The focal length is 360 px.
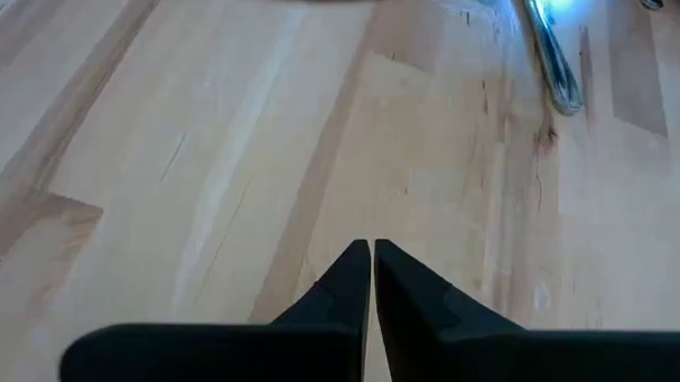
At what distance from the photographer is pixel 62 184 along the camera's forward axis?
0.493 ft

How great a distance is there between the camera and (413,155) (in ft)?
0.647

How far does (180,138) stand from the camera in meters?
0.170

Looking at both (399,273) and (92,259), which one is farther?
(92,259)

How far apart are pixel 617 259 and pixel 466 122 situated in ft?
0.376

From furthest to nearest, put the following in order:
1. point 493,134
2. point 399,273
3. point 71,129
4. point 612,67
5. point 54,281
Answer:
point 612,67, point 493,134, point 71,129, point 54,281, point 399,273

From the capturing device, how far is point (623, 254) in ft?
0.672

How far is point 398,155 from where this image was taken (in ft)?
0.639

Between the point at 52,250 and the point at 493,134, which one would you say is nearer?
the point at 52,250

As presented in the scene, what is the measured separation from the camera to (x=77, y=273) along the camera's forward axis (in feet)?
0.457

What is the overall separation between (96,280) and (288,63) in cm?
13.9

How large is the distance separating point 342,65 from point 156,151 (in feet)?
0.362

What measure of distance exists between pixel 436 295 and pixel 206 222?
11.7 cm

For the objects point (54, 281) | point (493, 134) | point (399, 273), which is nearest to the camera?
point (399, 273)

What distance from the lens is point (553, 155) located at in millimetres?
222

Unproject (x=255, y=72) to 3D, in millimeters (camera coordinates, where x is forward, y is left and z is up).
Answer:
(194, 45, 63)

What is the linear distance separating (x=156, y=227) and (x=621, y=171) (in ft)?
0.886

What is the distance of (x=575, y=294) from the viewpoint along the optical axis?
0.187m

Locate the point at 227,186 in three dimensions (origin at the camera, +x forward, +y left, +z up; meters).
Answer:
(0.166, 0.051, 0.002)

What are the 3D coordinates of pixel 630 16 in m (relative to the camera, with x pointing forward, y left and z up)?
(0.301, -0.241, 0.145)

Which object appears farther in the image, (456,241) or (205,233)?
(456,241)

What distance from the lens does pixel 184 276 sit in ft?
0.484

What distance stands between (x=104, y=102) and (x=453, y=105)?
0.185 metres
